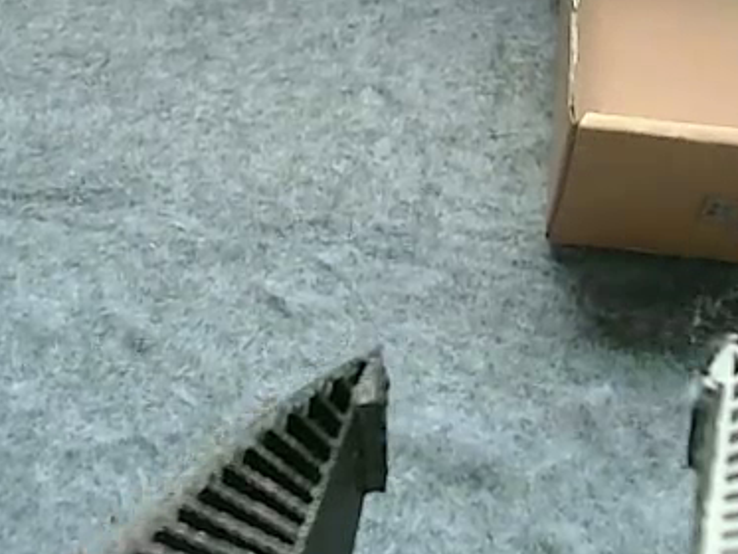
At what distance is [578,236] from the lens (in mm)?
223

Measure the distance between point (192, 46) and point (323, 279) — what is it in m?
0.09

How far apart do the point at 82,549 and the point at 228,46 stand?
14.6cm

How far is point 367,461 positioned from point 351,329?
0.338 ft

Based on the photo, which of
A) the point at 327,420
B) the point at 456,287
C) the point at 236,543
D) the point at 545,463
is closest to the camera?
the point at 236,543

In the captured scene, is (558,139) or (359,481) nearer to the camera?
(359,481)

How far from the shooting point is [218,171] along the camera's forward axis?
9.83 inches

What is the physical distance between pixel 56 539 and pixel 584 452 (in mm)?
120

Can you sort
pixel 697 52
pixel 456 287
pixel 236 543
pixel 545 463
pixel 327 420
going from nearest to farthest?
pixel 236 543 < pixel 327 420 < pixel 545 463 < pixel 456 287 < pixel 697 52

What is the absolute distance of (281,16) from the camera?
27.4cm

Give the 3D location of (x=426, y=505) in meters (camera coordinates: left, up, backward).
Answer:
(-0.013, -0.051, -0.203)

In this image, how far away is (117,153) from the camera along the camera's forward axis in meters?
0.26

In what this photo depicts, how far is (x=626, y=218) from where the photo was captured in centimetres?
21.0

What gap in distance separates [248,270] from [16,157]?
0.08 m

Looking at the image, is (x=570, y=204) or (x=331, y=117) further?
(x=331, y=117)

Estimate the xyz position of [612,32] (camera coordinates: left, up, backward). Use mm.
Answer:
(-72, 73, -259)

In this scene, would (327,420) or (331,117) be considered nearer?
(327,420)

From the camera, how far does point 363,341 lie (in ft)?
0.73

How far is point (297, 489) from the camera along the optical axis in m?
0.11

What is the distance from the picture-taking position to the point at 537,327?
0.22 m

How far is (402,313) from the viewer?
226 mm

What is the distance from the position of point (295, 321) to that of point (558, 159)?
77 millimetres

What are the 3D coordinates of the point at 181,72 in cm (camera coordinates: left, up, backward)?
(5.6, 6.1, -26.7)
